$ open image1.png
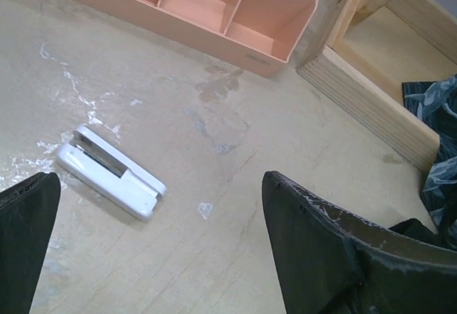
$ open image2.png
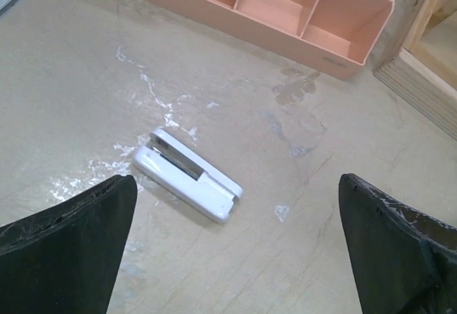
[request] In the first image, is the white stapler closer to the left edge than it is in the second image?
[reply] Yes.
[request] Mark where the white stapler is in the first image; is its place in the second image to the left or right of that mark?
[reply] Right.
